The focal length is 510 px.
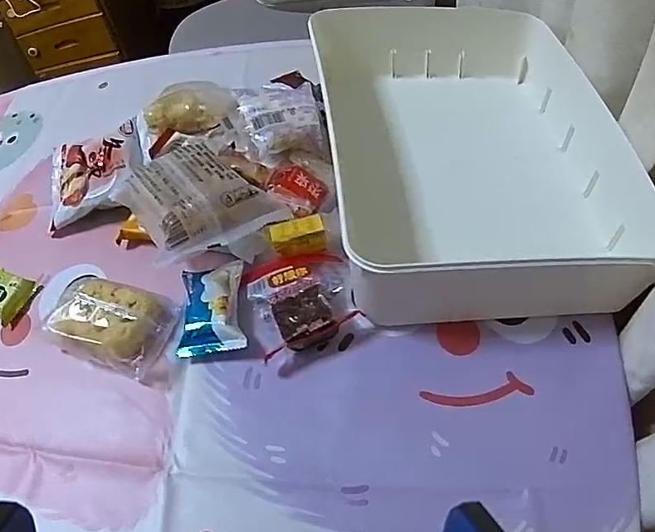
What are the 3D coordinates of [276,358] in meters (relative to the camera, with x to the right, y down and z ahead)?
(-0.036, 0.066, 0.357)

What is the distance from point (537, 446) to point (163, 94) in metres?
0.470

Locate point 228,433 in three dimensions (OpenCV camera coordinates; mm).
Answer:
(-66, 114, 327)

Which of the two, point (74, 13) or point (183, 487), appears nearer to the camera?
point (183, 487)

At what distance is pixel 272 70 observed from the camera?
21.95 inches

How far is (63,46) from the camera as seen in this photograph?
1.364m

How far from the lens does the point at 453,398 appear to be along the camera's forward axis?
335mm

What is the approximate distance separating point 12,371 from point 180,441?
17.0 centimetres

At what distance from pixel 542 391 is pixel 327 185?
0.235 metres

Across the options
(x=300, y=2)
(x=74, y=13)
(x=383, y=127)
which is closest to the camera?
(x=383, y=127)

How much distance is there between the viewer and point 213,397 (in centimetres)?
34.2

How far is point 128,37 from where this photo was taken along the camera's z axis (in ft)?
4.756

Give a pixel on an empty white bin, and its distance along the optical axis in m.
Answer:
(479,163), 0.457 m

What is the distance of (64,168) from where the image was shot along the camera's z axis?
1.435 feet

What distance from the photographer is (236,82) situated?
549mm

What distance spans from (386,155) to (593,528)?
1.150 ft

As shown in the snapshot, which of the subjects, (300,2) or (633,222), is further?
(300,2)

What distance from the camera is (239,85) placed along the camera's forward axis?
21.54 inches
